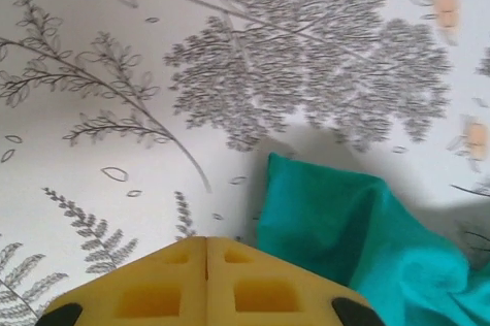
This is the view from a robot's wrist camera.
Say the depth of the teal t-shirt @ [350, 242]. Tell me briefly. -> Estimated at 146mm.
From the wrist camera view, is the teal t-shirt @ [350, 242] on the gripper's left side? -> No.
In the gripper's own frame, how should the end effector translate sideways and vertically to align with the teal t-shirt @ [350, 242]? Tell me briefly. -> You'd move 53mm to the right and 36mm down.
